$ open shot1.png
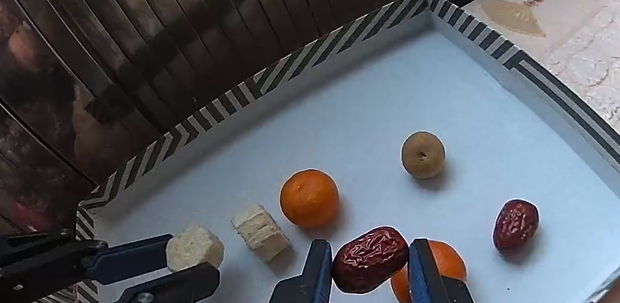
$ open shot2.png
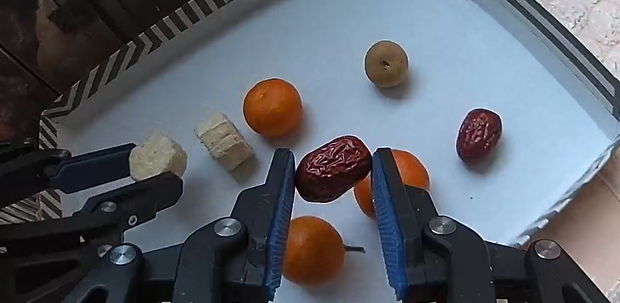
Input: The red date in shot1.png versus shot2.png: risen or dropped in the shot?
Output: dropped
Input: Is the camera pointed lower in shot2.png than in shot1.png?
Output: yes
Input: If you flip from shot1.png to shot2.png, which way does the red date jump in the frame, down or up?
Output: up
